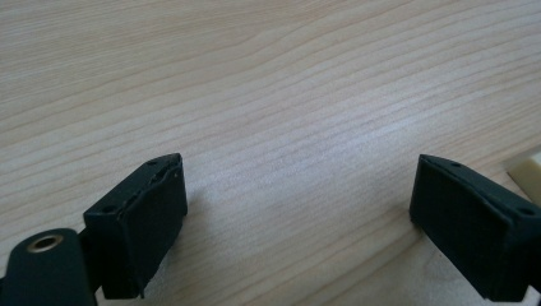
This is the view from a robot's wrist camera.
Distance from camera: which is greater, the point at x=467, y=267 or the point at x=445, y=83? the point at x=445, y=83
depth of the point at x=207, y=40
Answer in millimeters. 144 millimetres
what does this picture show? a robot gripper's two black fingers are held open over a light wood-grain surface, with a bit of a pale object showing at the right edge.
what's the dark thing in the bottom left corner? part of the gripper, with one of its fingers
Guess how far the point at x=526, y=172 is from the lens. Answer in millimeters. 101 millimetres
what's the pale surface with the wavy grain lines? it's a wooden or wood-look surface, probably a tabletop.
